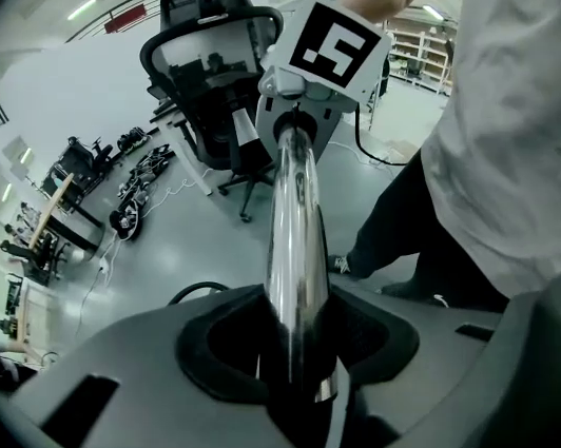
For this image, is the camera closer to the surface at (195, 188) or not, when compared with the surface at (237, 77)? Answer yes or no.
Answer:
No
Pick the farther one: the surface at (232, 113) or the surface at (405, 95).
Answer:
The surface at (405, 95)
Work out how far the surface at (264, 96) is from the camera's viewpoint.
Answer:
Around 0.133 m
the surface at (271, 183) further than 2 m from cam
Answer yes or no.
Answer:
No
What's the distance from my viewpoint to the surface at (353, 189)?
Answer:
Around 1.120 m
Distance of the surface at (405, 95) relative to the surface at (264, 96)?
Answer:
Around 5.094 m
